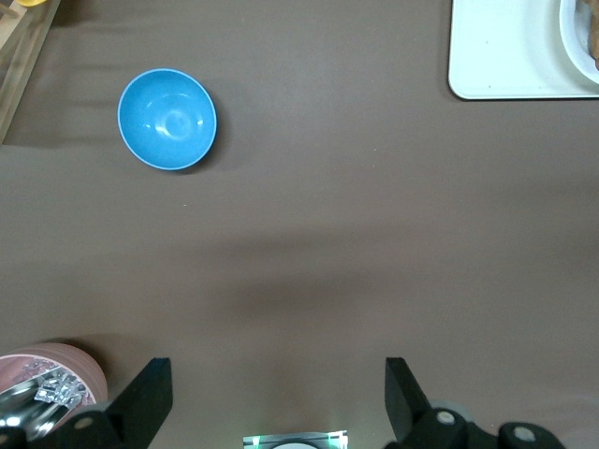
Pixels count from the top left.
Along the viewing direction, how far away is pixel x=577, y=249 (m)? Answer in JSON.
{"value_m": 0.603}
What's the depth to pixel x=579, y=381 (m)? Answer in JSON.
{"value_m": 0.657}
what is distance of pixel x=494, y=282 to the camera
Use m. Answer in JSON.
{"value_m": 0.611}
Where along the depth axis is pixel x=430, y=145, counting from the camera (m)? Answer in JSON.
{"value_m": 0.560}
